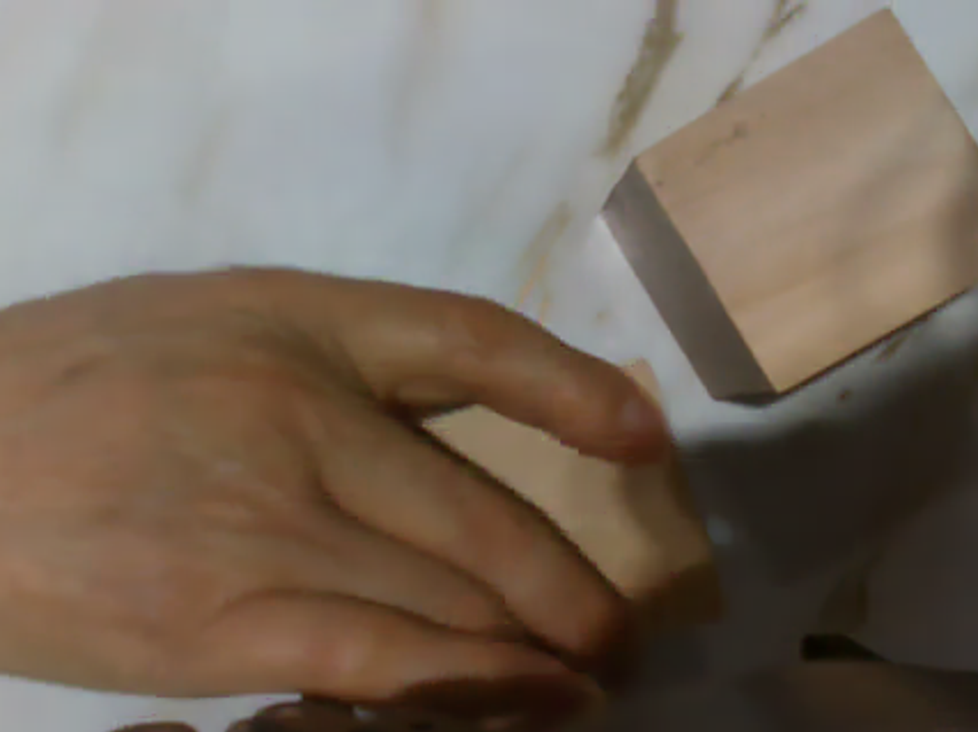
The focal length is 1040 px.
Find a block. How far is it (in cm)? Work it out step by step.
Position in the image: (813, 216)
Endpoints: (742, 95), (884, 336)
Size in pixels = √((884 − 742)² + (336 − 95)²) = 280 px
Actual size ≈ 5.7 cm
Distance = focal length × actual size / size in pixels = 1040 × 5.7 / 280 = 21.2 cm
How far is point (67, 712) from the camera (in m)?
0.282
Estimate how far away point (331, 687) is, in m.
0.182
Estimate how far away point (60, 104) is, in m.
0.285
